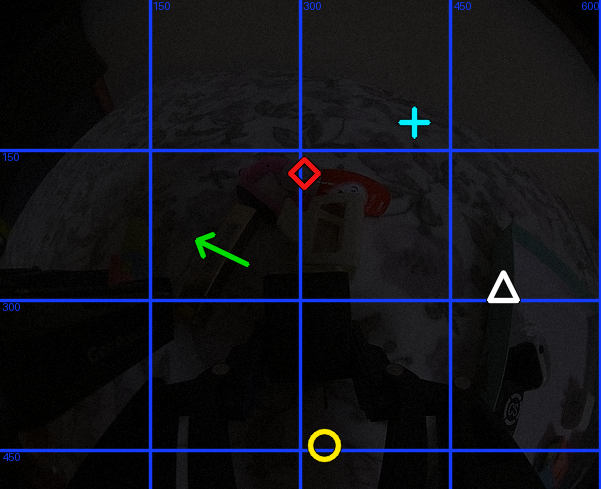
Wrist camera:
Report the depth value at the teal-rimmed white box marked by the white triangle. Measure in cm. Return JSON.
{"estimate_cm": 11.5}
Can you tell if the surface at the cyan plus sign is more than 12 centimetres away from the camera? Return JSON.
{"estimate": true}
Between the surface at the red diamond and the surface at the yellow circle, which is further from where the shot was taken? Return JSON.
{"estimate": "surface at the red diamond"}
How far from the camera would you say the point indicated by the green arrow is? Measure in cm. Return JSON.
{"estimate_cm": 15.7}
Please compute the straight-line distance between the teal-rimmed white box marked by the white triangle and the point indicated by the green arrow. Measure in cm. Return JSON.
{"estimate_cm": 22.3}
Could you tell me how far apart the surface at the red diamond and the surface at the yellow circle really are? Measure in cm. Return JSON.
{"estimate_cm": 16.3}
